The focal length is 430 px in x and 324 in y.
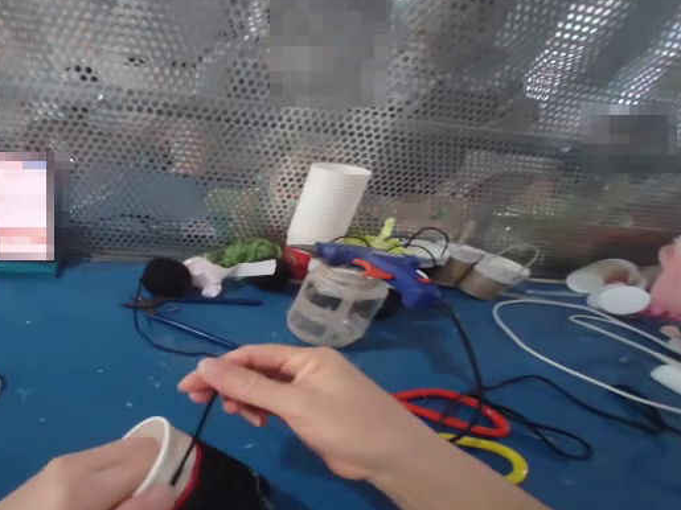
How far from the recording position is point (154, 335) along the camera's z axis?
15.78 inches

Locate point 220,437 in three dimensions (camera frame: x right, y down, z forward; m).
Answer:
(-0.085, 0.182, 0.290)

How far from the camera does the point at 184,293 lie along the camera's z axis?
19.51 inches

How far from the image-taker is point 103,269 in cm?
51.9

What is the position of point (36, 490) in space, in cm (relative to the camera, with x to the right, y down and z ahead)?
(-12.3, 13.0, 13.1)

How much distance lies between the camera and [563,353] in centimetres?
62.5

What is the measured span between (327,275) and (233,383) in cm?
25.3

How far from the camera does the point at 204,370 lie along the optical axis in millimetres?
192

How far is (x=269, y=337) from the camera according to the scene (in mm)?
465

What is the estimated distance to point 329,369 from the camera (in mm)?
210

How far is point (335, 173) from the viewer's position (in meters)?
0.570

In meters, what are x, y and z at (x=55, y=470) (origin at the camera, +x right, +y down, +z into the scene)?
(-0.120, 0.123, 0.141)

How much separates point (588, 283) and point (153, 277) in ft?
2.372

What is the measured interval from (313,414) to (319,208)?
16.66 inches

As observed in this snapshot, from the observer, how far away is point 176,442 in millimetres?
173
